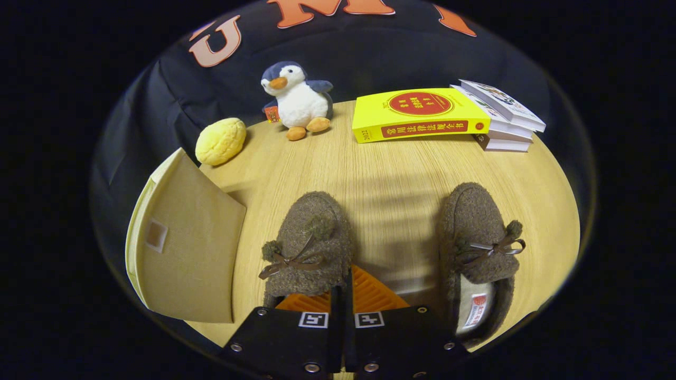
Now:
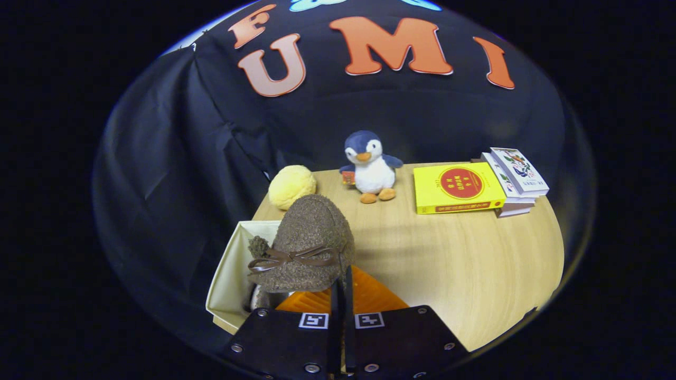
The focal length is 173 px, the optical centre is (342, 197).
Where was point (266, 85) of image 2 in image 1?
[209, 58]
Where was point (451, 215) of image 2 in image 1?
[410, 142]
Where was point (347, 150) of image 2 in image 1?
[262, 81]
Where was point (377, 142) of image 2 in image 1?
[295, 67]
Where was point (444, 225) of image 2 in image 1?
[401, 155]
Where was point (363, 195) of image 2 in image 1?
[289, 130]
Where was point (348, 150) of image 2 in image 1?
[263, 81]
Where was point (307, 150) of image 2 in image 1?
[247, 106]
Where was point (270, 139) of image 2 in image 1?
[217, 105]
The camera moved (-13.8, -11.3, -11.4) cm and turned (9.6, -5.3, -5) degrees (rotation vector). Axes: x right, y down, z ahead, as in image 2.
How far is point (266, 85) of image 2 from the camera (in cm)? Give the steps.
Match in image 1: (209, 58)
Lens distortion: too large to triangulate
Depth by eye ≈ 53.3 cm
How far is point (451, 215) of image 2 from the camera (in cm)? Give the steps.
Match in image 1: (410, 142)
Lens distortion: too large to triangulate
Depth by eye ≈ 41.0 cm
